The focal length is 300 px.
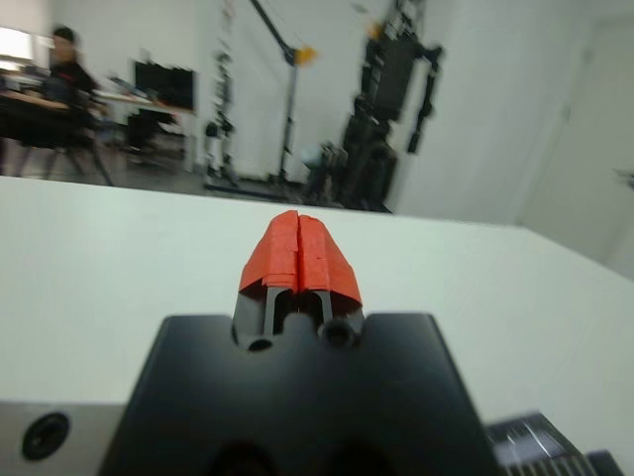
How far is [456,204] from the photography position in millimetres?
2858

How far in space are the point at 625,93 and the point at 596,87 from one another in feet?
0.827

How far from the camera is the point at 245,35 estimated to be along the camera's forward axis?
261.7cm

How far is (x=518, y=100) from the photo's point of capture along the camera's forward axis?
2.499 meters

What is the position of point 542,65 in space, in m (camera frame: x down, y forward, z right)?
(-1.514, 2.398, 2.016)

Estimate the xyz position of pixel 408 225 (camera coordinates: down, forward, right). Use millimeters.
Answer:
(-56, 703, 261)

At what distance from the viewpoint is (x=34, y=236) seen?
1.181 feet

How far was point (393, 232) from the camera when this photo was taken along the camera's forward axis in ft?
2.063

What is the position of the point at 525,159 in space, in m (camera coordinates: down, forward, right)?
(-0.824, 2.701, 2.076)

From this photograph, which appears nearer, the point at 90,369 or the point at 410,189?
the point at 90,369

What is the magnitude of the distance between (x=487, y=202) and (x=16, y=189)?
3.309 m

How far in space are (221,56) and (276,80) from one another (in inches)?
20.74

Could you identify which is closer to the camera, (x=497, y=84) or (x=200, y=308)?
(x=200, y=308)

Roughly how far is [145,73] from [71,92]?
1338 millimetres

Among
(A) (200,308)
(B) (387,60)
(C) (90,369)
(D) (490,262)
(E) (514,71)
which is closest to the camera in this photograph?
(C) (90,369)

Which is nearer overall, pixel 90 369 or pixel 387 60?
pixel 90 369

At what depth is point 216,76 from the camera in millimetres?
2732

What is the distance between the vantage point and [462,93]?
2463mm

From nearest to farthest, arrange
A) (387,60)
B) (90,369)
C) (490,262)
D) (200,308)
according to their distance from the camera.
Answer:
(90,369) < (200,308) < (490,262) < (387,60)

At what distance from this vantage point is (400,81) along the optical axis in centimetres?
160.3

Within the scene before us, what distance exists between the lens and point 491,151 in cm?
266.5

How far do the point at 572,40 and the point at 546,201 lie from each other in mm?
1325

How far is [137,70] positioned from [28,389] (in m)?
4.042
